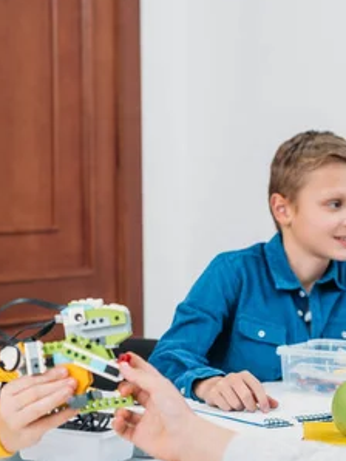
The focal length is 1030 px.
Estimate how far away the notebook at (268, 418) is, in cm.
157.2
